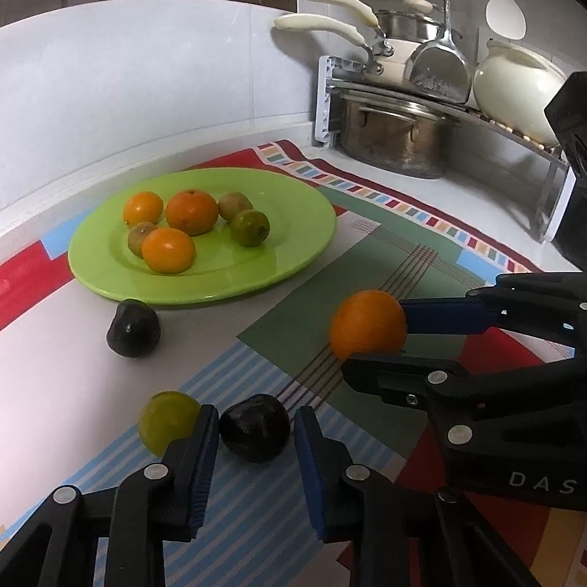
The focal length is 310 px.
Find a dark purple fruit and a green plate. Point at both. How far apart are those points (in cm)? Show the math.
Dark purple fruit: pixel (135, 332), depth ~ 14.7 cm
Green plate: pixel (300, 213), depth ~ 23.8 cm
Offset in the image plane ~ 13.8 cm
Depth offset = 23.8 - 14.7 = 9.1 cm
Distance = sqrt(offset in the image plane**2 + depth offset**2) = sqrt(13.8**2 + 9.1**2) = 16.5 cm
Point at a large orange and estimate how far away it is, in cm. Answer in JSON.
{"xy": [168, 249], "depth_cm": 18.3}
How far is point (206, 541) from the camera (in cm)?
10.0
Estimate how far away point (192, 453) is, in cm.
8.7
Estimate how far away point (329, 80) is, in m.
0.338
